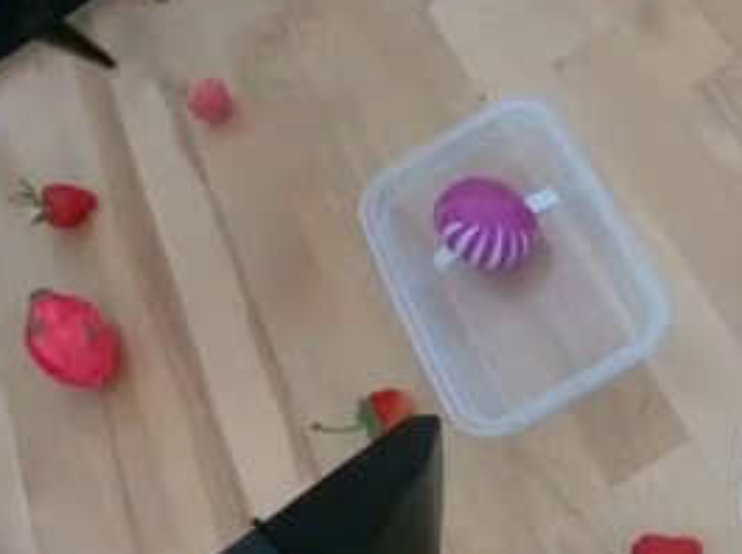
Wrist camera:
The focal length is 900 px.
When the magenta ball is dragged toward the photo's centre, which side of it leads, left or right?
=> left
If the image is rotated 180 degrees, which side of the small red strawberry at [63, 205] does the magenta ball end up on: left or right?
=> left
Which way should the gripper drift, right or left, to steer clear of the small red strawberry at [63, 205]?
=> right
